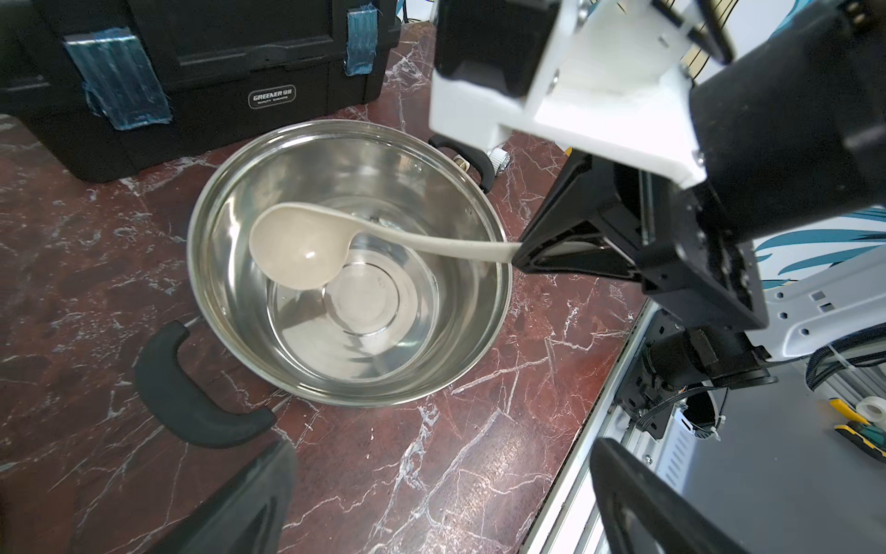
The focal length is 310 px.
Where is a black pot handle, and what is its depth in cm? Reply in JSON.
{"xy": [192, 403], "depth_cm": 16.9}
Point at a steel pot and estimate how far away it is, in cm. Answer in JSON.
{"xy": [218, 249], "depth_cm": 23.9}
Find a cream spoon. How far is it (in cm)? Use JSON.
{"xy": [299, 252], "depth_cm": 28.7}
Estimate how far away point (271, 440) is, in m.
0.28
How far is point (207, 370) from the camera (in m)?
0.28
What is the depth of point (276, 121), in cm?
41.5
